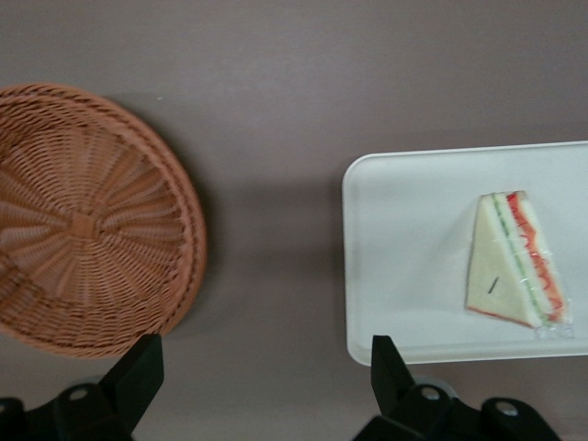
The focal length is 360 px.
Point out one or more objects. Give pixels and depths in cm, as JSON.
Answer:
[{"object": "sandwich", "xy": [514, 262], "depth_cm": 40.7}, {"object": "cream tray", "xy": [404, 239], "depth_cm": 41.4}, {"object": "reddish-brown wicker basket", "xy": [84, 221], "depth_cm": 40.0}]

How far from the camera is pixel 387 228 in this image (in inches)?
16.18

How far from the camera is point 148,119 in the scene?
382mm

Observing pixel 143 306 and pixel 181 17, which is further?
pixel 143 306

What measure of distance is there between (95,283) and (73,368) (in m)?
0.145

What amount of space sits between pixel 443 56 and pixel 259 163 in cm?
21.9

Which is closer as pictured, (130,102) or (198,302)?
(130,102)

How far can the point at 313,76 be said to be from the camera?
0.369 m

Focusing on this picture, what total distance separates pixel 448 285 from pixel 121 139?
40.7 cm

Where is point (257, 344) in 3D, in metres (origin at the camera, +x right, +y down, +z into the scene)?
(-0.050, 0.153, 0.457)

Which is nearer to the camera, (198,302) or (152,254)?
(152,254)

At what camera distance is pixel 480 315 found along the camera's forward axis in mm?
441

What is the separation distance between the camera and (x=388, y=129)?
0.382 m

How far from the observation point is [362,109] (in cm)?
37.7

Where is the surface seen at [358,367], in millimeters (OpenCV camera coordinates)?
(82, 187, 465)

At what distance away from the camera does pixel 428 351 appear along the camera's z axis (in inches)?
17.87

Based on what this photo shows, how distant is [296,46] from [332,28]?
1.55 inches

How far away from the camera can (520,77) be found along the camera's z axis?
0.366 meters
